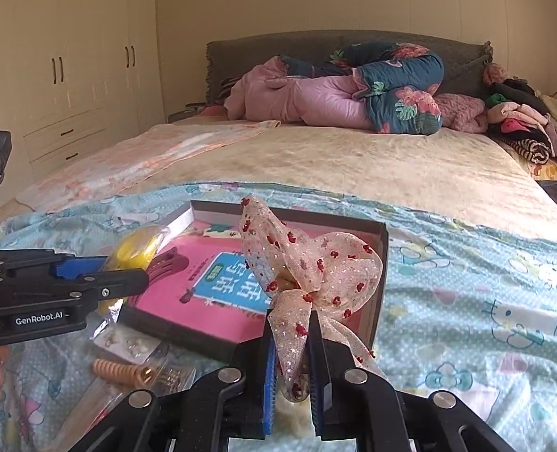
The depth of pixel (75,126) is 6 ft.
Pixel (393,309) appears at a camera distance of 1 ft.
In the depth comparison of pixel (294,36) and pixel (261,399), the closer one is pixel (261,399).
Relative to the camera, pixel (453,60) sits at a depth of 5 ft.
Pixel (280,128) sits 4 ft from the camera.
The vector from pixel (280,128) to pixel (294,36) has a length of 4 ft.
